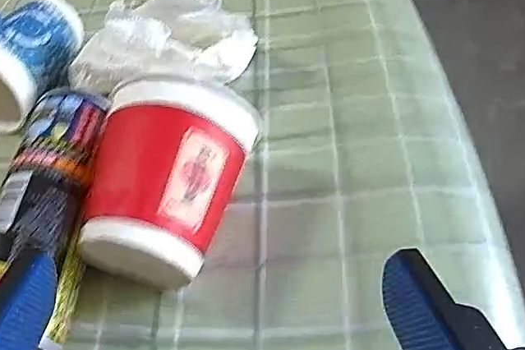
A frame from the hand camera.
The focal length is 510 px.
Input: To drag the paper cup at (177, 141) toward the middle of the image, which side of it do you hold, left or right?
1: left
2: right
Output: 2
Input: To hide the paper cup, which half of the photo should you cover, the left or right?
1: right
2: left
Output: 2
